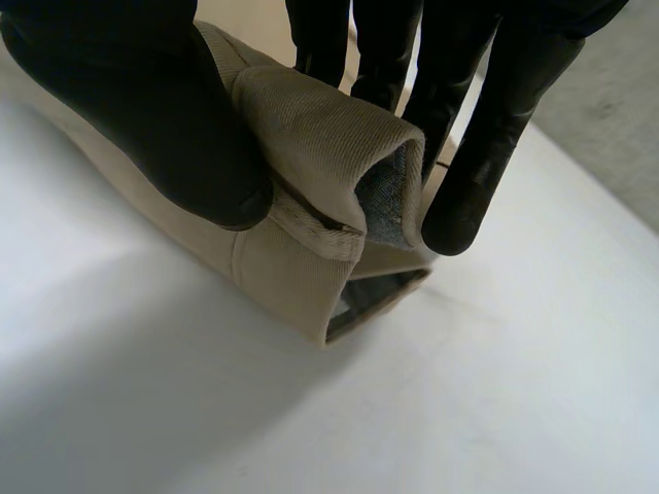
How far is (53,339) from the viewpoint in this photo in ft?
0.425

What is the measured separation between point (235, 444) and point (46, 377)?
6.2 cm

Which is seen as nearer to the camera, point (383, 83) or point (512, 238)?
point (383, 83)

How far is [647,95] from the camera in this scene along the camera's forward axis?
528 mm

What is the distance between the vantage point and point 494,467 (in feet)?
0.586

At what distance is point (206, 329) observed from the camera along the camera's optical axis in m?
0.155

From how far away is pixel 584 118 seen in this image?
0.578m

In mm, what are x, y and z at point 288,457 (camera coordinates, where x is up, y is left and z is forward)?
(-74, 13, 140)

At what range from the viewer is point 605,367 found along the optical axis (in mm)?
271

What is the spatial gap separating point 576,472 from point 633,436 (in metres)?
0.070

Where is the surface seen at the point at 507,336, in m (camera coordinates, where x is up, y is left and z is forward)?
(-0.055, -0.108, 0.241)

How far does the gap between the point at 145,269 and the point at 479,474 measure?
164 mm

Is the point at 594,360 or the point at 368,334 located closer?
the point at 368,334

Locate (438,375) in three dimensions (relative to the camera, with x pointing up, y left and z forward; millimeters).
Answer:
(-64, -54, 196)

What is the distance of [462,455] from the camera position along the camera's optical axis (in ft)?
0.572

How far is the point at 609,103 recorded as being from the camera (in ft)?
1.821

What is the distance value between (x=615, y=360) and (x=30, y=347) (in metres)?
0.339

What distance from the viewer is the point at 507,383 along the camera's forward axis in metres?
0.215

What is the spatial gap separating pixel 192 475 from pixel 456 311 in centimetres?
16.3

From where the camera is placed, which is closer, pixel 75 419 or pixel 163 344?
pixel 75 419

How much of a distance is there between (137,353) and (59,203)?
0.070m

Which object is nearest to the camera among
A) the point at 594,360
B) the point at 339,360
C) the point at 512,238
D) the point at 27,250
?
the point at 27,250

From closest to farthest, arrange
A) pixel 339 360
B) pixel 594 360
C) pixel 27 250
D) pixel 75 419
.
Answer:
1. pixel 75 419
2. pixel 27 250
3. pixel 339 360
4. pixel 594 360
